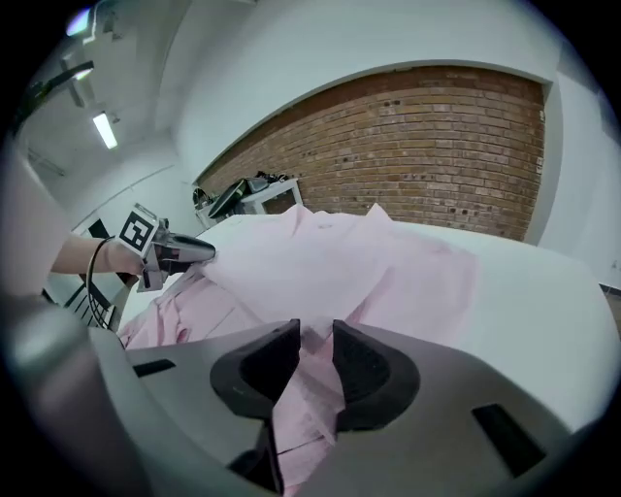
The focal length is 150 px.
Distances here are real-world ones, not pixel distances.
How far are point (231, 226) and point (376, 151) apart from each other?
1.10 m

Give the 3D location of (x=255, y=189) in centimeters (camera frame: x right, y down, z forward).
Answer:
(-52.8, -57.8, 125.3)

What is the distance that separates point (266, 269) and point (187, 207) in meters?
4.50

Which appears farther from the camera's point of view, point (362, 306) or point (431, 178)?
point (431, 178)

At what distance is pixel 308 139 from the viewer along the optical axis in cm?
113.1

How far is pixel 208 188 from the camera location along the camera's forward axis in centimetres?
289.1

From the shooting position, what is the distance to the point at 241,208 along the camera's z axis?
124.4 cm

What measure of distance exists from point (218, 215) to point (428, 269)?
1368 millimetres

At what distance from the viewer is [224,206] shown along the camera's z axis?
107.9 cm

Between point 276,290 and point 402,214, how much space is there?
1258 mm

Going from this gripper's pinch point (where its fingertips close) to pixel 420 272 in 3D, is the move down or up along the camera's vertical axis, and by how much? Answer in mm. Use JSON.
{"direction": "up", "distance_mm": 30}

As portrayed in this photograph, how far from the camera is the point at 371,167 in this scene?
3.319ft

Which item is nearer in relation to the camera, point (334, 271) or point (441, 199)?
point (334, 271)

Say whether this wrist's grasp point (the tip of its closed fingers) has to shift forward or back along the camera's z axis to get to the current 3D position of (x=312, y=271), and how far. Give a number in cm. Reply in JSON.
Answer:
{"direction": "forward", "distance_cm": 8.6}

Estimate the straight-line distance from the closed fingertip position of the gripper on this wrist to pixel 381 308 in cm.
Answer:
7.4

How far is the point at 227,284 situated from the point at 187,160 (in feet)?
13.61

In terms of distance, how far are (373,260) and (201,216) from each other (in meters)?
3.23

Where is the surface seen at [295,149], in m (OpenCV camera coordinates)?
(-0.165, -0.997, 1.259)

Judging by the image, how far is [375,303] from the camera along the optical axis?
5.13 inches

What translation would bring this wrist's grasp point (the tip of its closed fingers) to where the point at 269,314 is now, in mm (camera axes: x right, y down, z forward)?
(-42, 18, 48)

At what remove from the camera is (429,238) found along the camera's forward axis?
0.18 m

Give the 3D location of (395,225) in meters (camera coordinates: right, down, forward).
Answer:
(0.137, -0.043, 0.220)

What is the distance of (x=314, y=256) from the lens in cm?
21.7

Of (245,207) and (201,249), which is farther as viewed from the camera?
(245,207)

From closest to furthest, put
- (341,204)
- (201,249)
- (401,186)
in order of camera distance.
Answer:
1. (201,249)
2. (401,186)
3. (341,204)

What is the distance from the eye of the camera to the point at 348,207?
133.8cm

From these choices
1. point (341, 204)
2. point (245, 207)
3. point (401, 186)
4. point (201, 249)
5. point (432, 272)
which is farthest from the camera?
point (341, 204)
